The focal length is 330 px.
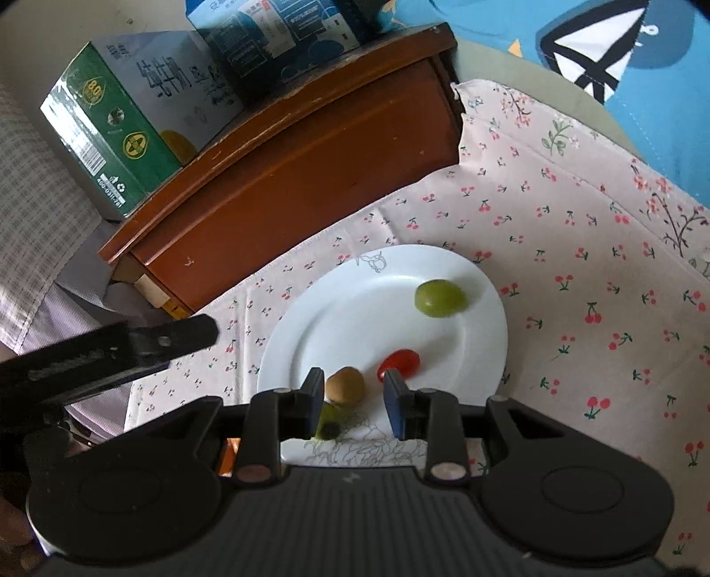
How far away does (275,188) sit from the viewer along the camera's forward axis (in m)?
0.346

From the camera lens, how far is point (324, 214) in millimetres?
380

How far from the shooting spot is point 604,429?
0.432ft

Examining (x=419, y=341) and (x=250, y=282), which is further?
(x=250, y=282)

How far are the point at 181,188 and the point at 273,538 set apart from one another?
35.1 centimetres

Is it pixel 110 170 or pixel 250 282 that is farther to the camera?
pixel 250 282

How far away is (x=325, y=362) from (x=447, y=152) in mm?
274

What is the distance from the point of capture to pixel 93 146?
252 millimetres

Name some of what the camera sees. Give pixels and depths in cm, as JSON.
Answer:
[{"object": "plate", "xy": [311, 329], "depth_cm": 29.4}]

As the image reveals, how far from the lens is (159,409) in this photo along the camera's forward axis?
0.343 meters

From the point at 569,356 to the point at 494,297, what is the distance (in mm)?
67

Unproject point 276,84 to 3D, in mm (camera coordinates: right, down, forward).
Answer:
(-126, -360, 462)

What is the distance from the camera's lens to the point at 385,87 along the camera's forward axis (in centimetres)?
28.9

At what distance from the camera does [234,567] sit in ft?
0.108

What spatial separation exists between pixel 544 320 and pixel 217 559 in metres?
0.223

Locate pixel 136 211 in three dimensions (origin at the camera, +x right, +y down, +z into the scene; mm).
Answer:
(-245, -99, 312)

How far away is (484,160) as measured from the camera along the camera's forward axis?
31.3cm

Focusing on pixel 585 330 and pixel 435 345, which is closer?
pixel 585 330
